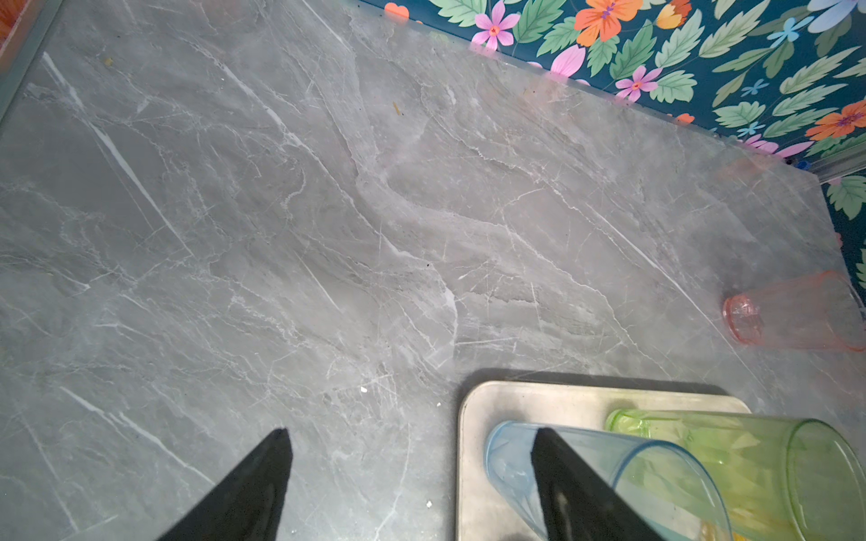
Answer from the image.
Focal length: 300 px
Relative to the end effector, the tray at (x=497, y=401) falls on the right.
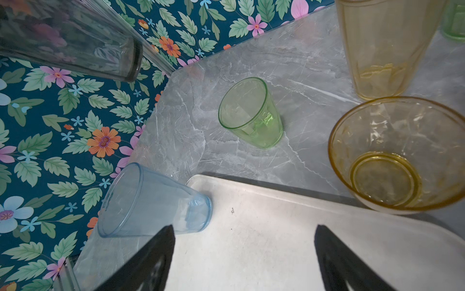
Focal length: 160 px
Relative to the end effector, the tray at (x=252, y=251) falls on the right.
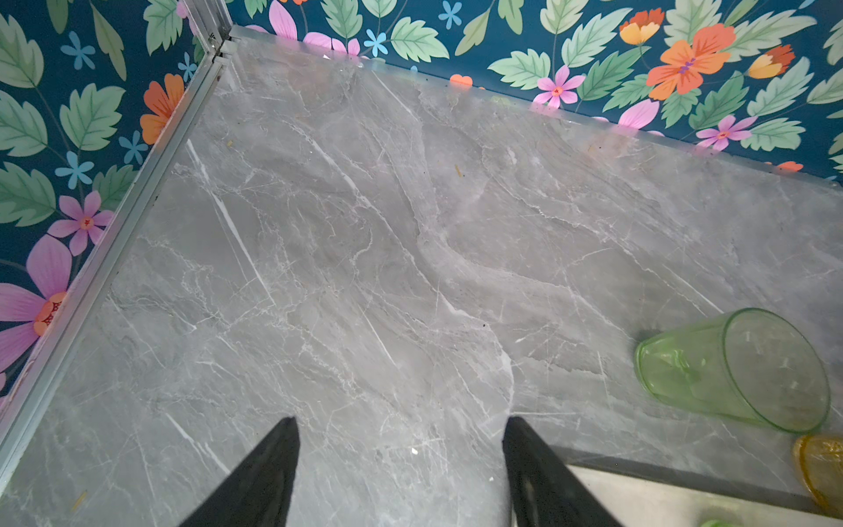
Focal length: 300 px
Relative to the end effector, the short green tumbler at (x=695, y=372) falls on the right.
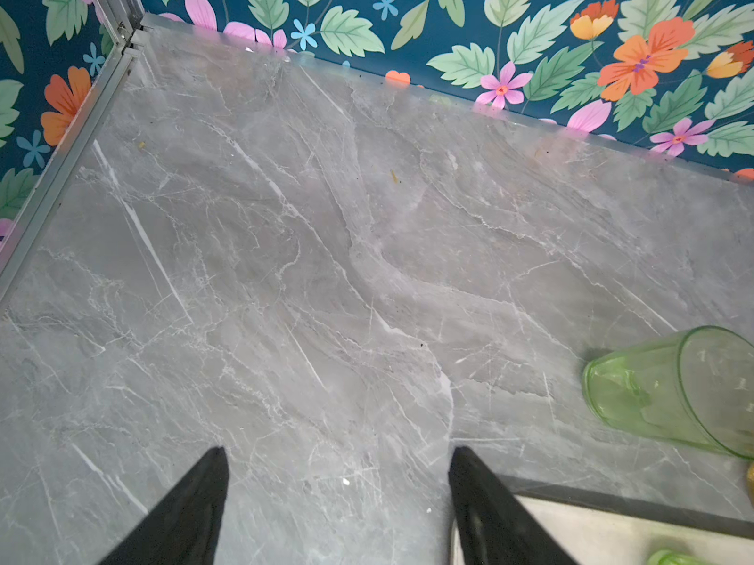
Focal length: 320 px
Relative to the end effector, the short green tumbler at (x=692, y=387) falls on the right.
